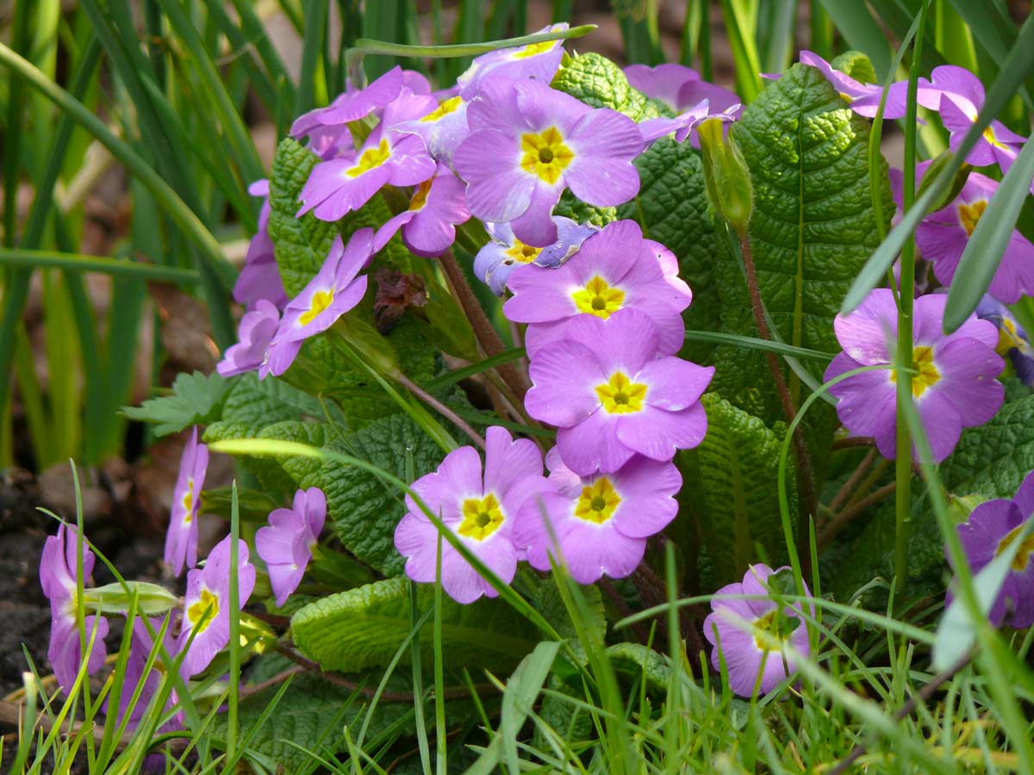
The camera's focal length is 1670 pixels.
how far is the purple primrose flower located at column 615, row 393 from the drooping flower located at column 600, row 288 in real life
In metres, please. -> 0.021 meters
Any idea how far the surface at column 750, row 362 is from the clump of primroses located at column 576, row 357 (metres)? -> 0.046 meters
Depth estimate for the surface at column 973, row 342, please. In metres, please. -> 0.284 meters
In this picture, how far from the camera is the veined leaf located at column 389, row 622 (metres)? -> 0.295 meters
